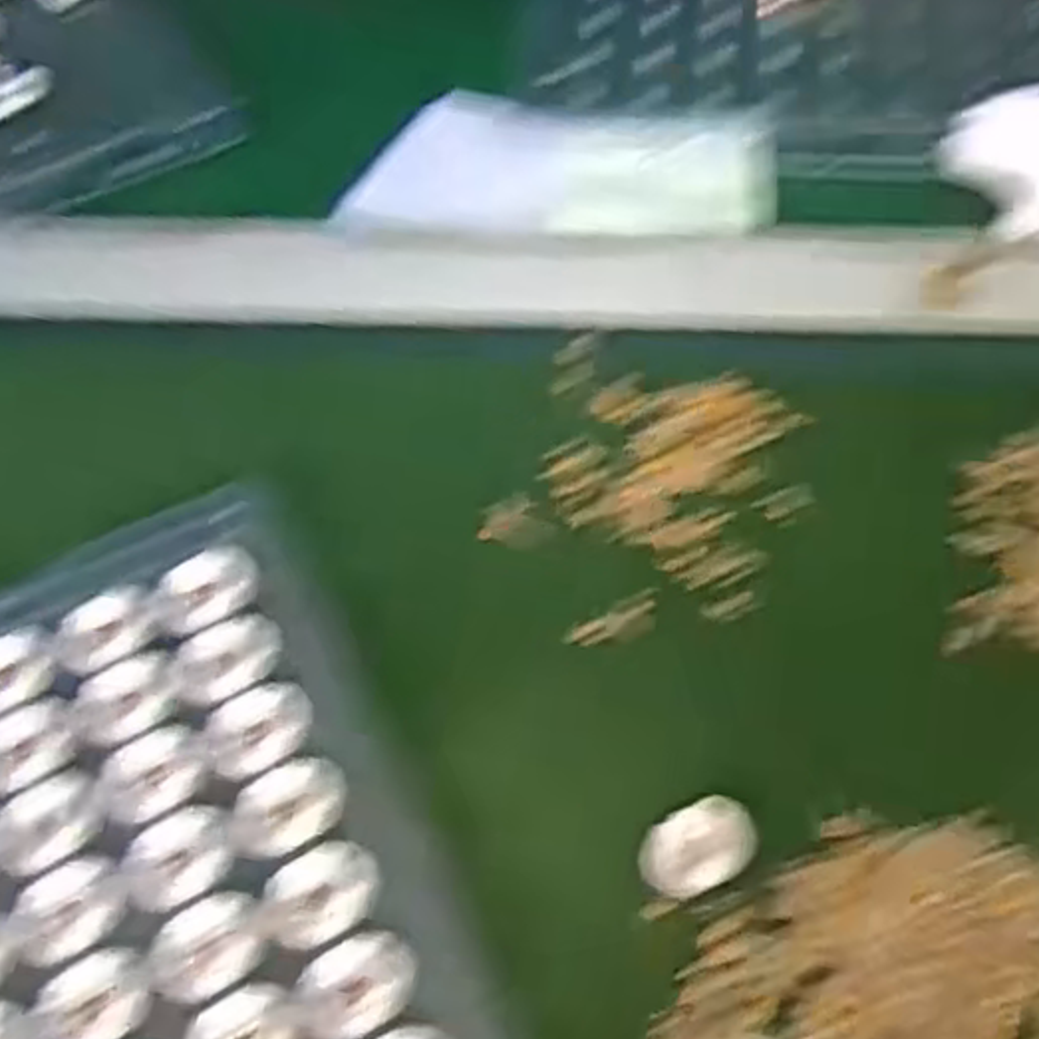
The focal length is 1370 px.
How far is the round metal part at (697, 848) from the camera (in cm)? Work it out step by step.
Edges: (640, 875), (753, 818)
True span ≈ 3.5 cm
Apparent span = √((753 − 640)² + (875 − 818)²) = 127 px
Distance from the camera = focal length × true span / apparent span = 1370 × 3.5 / 127 = 37.8 cm
